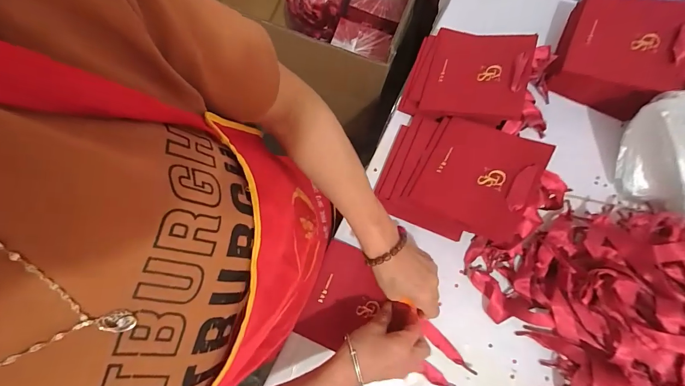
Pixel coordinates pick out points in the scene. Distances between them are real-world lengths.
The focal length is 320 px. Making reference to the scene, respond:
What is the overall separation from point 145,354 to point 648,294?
0.517 m

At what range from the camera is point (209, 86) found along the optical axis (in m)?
0.228

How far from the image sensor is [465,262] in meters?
0.469

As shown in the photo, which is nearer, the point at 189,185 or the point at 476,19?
the point at 189,185

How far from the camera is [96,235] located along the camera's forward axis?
0.147 metres

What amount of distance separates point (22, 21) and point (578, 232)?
0.575 metres

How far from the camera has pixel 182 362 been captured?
17.8cm

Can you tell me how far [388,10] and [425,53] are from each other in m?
0.323

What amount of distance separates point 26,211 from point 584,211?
23.72 inches

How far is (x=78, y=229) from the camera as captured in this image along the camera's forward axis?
0.142 m

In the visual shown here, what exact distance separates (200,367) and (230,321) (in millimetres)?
28

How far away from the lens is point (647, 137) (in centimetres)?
43.6

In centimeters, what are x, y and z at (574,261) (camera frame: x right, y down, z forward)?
(31.2, 9.2, 43.4)

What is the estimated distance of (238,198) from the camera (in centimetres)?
20.2

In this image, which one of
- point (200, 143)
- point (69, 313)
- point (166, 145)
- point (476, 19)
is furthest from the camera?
point (476, 19)

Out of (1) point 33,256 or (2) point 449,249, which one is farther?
(2) point 449,249

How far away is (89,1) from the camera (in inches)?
5.49

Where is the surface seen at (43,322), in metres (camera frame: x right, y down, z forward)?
(-0.129, 0.056, 0.139)

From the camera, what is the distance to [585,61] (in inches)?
18.62

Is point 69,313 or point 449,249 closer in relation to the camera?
point 69,313

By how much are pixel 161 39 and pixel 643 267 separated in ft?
1.800

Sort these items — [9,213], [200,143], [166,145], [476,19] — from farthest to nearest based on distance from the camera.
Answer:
[476,19], [200,143], [166,145], [9,213]

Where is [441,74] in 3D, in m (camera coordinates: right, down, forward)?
(0.152, -0.182, 0.496)
